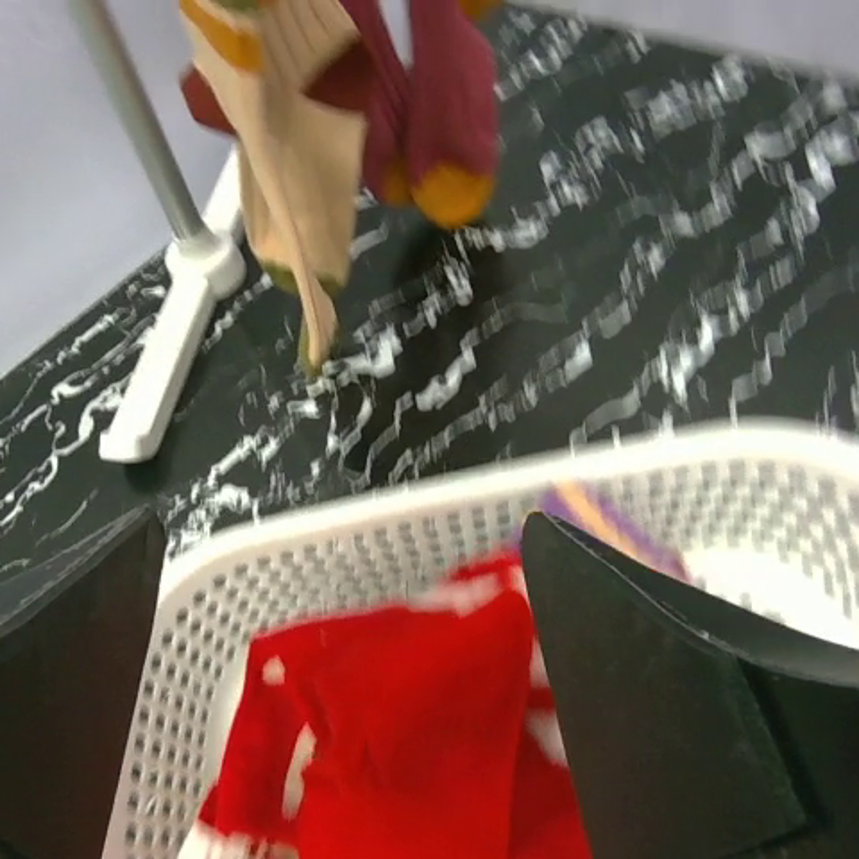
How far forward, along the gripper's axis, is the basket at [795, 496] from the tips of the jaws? 9.7 centimeters
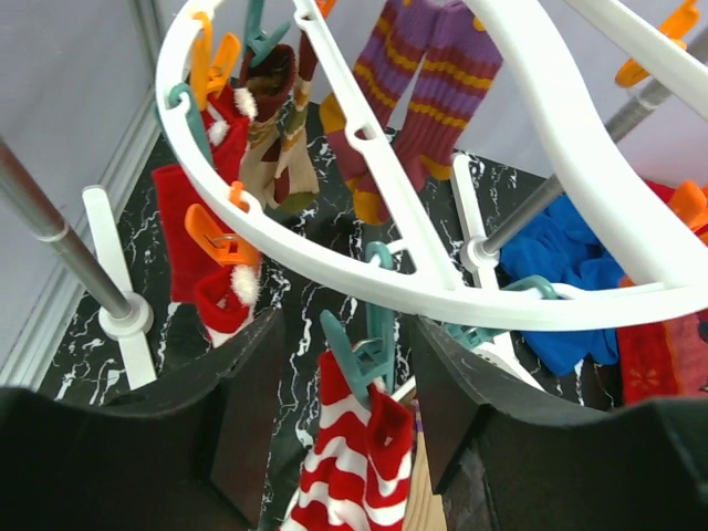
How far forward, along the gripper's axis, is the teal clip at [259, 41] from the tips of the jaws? 23.4 centimeters
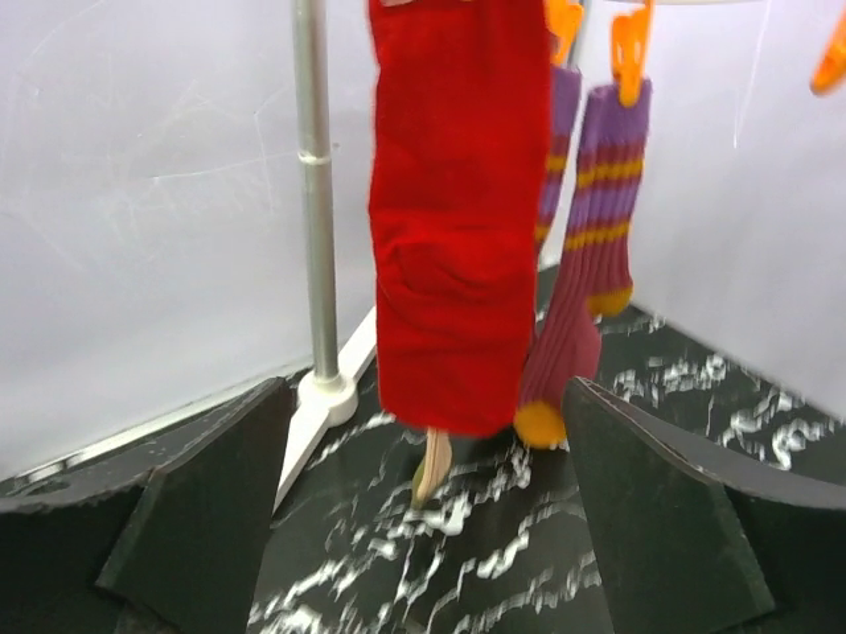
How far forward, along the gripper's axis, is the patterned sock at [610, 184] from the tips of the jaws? 25.6 centimeters
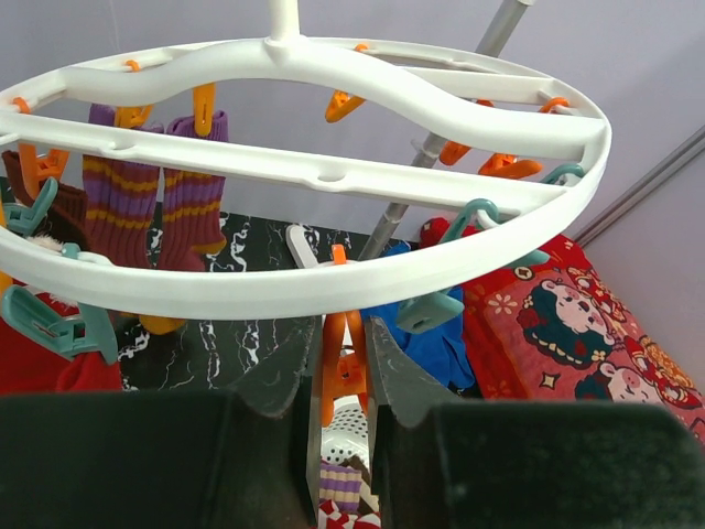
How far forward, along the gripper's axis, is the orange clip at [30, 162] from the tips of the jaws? 10.0 centimeters
